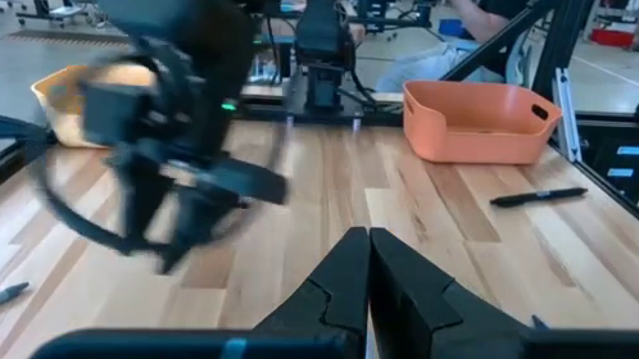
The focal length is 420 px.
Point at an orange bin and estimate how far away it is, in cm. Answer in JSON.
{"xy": [475, 122], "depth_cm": 66.2}
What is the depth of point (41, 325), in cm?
29.6
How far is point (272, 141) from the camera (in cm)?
59.8
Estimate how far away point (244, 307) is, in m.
0.324
